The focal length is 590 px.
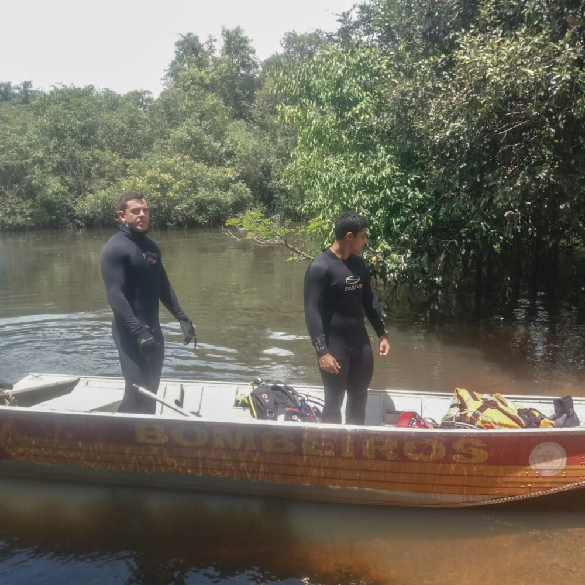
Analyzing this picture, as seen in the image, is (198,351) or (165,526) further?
(198,351)

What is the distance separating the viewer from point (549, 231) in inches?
430

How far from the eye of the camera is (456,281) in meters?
9.22

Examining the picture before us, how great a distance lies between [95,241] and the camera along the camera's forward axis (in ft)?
87.9

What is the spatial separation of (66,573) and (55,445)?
1.08 metres

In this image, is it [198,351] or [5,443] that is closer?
[5,443]

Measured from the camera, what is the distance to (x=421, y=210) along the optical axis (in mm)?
9055

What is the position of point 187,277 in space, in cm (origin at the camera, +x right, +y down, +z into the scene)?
(-279, -40, 1570)

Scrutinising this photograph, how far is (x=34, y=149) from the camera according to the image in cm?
3434

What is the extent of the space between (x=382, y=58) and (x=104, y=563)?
824 cm

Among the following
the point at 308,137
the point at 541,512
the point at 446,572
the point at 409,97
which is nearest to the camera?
the point at 446,572

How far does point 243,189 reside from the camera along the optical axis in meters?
31.7

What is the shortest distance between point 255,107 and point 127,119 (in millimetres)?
9010

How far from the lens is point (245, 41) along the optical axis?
167 ft

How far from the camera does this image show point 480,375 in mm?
7379

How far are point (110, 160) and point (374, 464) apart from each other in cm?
3408

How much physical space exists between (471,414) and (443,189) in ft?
13.9

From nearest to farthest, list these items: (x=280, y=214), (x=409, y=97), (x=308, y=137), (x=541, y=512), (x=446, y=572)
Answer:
(x=446, y=572)
(x=541, y=512)
(x=409, y=97)
(x=308, y=137)
(x=280, y=214)

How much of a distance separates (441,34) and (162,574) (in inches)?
337

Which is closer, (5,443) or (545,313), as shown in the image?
(5,443)

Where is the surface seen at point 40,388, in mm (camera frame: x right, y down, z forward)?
(-2356, 893, 5508)

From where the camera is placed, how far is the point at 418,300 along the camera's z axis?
11.4 meters

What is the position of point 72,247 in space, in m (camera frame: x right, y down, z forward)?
(-9.17, -1.89, 24.56)
